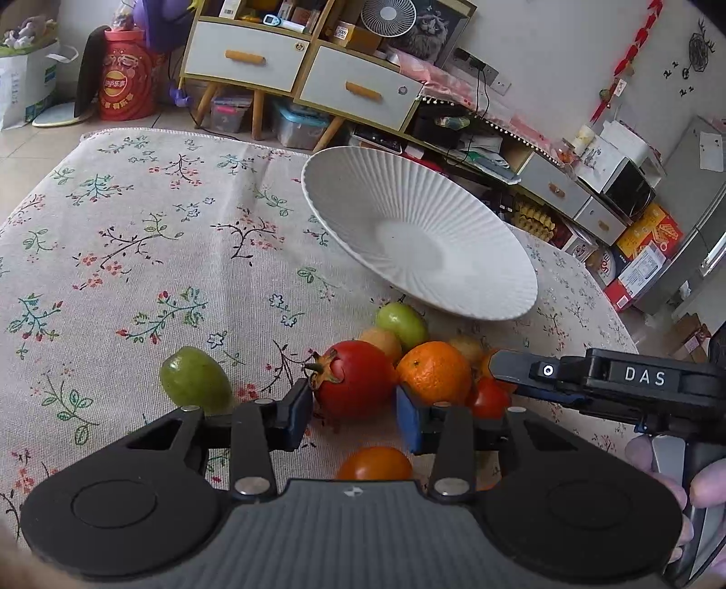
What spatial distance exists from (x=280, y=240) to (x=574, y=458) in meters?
0.211

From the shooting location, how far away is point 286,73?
80.8 centimetres

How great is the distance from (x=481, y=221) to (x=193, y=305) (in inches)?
10.30

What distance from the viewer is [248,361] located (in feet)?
0.521

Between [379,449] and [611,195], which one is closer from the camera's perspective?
[379,449]

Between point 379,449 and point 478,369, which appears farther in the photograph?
point 478,369

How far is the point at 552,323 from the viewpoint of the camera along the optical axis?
30.5cm

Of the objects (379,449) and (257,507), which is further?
(379,449)

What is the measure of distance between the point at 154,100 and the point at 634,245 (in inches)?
94.32

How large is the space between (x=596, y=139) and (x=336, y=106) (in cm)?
129.8

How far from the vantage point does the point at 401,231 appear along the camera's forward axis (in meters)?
0.278

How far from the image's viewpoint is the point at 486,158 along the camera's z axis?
42.91 inches

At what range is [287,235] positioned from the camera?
23.4 cm

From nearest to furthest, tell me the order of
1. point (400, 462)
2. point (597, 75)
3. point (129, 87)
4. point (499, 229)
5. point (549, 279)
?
point (400, 462), point (499, 229), point (549, 279), point (129, 87), point (597, 75)

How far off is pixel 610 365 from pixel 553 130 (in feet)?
5.412

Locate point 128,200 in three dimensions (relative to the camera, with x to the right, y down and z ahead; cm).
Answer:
(-15.9, -7.8, 19.2)

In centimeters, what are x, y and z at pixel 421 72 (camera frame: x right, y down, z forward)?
(21.7, -75.0, 85.6)

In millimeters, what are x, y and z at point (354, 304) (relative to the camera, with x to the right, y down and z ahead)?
(1, -3, 210)

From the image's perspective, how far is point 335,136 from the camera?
1.055 m

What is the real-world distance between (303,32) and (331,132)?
14.44 inches

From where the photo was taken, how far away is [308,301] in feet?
0.645

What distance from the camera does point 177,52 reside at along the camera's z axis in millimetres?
787

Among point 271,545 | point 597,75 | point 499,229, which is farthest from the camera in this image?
point 597,75
